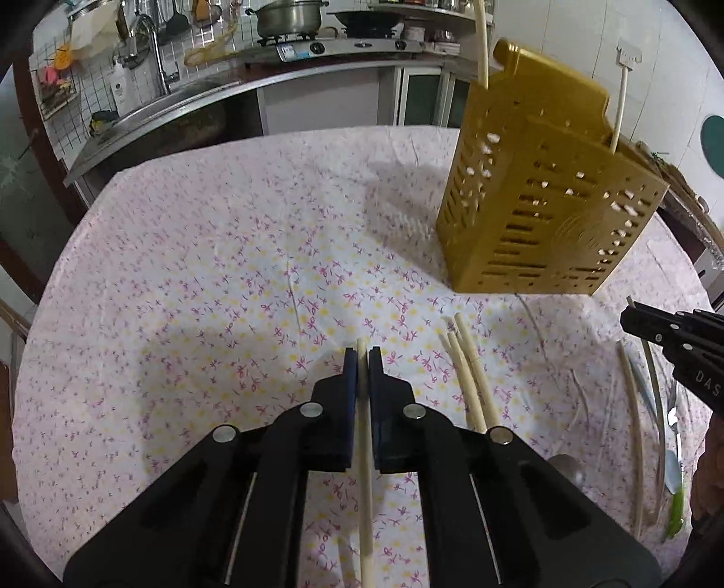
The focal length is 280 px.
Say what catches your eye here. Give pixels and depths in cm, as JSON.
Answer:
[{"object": "floral tablecloth", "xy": [190, 281], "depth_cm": 18.7}, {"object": "chopstick", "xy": [364, 474], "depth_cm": 11.7}, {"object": "yellow slotted utensil holder", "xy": [543, 217], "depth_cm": 13.2}]

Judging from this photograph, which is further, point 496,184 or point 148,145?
point 148,145

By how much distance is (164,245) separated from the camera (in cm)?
20.9

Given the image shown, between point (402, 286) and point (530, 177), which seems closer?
point (530, 177)

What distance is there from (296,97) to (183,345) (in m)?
0.92

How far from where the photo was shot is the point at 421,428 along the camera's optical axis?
68mm

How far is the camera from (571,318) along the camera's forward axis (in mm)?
179

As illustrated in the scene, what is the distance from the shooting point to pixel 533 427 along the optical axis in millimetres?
134

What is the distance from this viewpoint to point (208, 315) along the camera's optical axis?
0.17 meters

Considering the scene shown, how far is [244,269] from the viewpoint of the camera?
0.19 meters

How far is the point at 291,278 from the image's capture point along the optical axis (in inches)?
7.50

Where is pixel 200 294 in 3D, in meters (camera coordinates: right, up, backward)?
(-0.118, -0.004, -0.180)

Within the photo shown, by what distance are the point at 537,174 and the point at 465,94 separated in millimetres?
1359

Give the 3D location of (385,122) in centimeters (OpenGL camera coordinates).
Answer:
(10.8, 76.0, -111.2)

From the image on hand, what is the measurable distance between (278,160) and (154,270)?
0.598 feet

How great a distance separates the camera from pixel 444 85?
106.2 centimetres

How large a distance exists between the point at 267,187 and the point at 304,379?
0.635 ft

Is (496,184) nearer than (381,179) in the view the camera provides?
Yes
